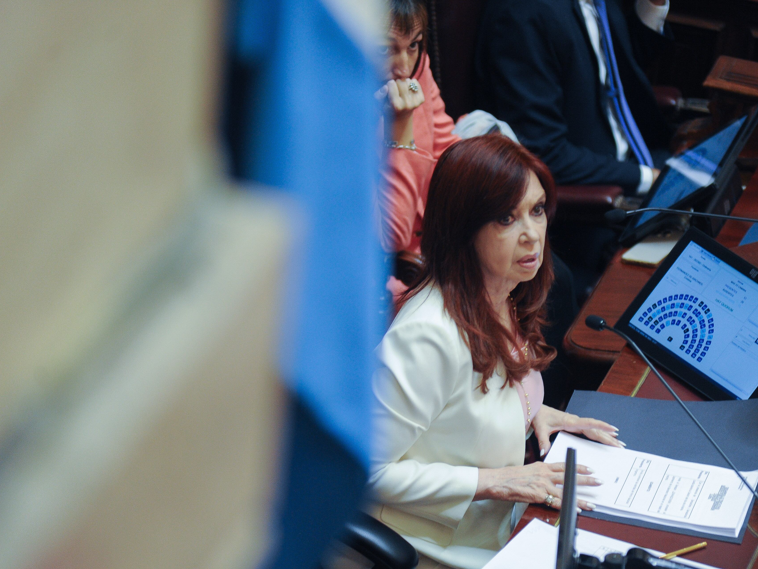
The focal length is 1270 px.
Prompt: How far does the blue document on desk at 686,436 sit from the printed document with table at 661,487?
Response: 0.4 feet.

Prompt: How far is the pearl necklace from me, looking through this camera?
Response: 6.2 feet.

